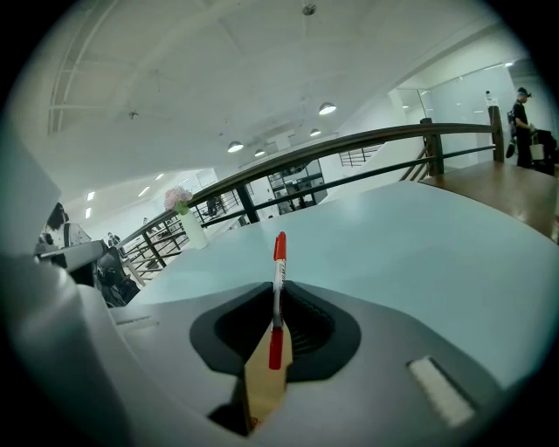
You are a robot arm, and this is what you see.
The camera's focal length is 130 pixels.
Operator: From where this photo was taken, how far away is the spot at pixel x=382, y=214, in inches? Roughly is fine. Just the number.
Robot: 14
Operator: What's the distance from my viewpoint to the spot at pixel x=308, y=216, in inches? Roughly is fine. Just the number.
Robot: 21
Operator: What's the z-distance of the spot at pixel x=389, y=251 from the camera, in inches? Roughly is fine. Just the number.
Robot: 9
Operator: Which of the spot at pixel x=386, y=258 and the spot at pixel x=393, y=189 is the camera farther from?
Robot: spot at pixel x=393, y=189
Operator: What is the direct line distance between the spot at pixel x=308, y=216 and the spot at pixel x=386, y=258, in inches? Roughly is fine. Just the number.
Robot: 14
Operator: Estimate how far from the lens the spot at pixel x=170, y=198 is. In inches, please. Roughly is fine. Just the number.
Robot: 17
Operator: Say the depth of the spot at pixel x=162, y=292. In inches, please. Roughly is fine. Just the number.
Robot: 14
